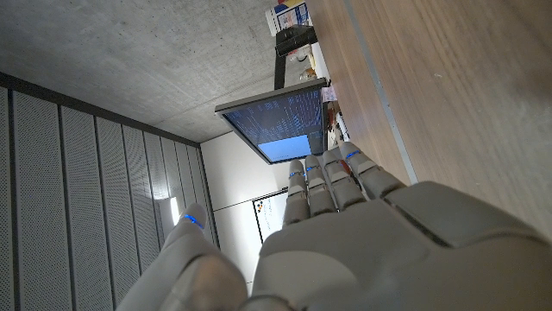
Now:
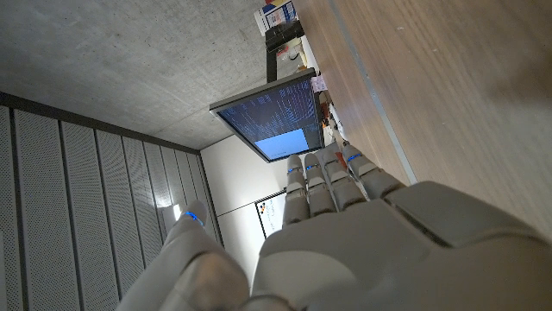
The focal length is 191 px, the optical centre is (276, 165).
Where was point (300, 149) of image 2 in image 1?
[303, 154]
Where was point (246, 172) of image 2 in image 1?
[245, 168]
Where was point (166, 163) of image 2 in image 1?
[165, 156]
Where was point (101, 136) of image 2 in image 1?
[101, 124]
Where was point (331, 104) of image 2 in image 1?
[339, 114]
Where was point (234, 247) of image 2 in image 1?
[229, 244]
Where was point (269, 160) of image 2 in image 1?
[271, 162]
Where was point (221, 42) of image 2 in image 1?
[229, 38]
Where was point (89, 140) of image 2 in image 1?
[88, 127]
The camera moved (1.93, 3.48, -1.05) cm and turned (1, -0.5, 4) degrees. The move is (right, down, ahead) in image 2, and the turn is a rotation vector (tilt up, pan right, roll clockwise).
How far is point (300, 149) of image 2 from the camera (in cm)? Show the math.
In image 1: (303, 154)
Lens distortion: small
With the camera's turn undone = (303, 154) rotated by (-1, 0.5, -4) degrees = (304, 155)
Disparity in y = 155 − 149 = 6 px, too small to triangulate
Depth ≈ 110.3 cm
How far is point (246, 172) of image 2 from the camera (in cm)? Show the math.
In image 1: (245, 168)
Lens distortion: small
With the camera's turn undone = (245, 168) rotated by (-1, 0.5, -4) degrees = (247, 173)
Disparity in x = 247 − 246 = 1 px, too small to triangulate
Depth ≈ 237.6 cm
